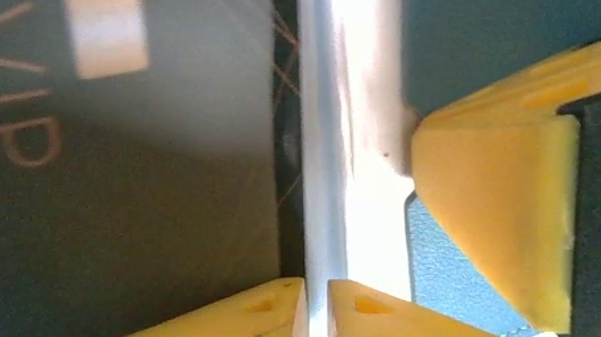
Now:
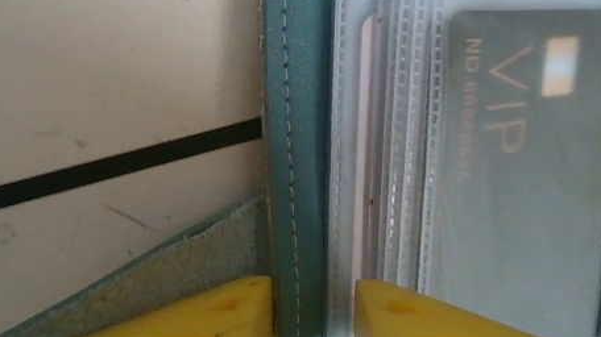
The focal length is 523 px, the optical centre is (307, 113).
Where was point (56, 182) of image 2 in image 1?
out of view
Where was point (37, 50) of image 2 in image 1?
out of view
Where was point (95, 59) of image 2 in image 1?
out of view
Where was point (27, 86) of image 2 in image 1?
out of view
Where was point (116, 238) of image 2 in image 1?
out of view
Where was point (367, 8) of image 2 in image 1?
out of view
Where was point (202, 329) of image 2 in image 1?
on the gripper
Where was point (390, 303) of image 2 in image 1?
on the gripper
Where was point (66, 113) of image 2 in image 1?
out of view
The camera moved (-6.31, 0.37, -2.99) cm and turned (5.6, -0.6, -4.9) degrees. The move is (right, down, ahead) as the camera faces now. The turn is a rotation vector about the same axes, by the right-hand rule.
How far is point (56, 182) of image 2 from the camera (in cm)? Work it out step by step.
Match in image 1: out of view, so can't triangulate
Estimated depth: about 8.5 cm
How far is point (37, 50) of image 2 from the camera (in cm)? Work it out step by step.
Match in image 1: out of view, so can't triangulate
Estimated depth: about 8.0 cm
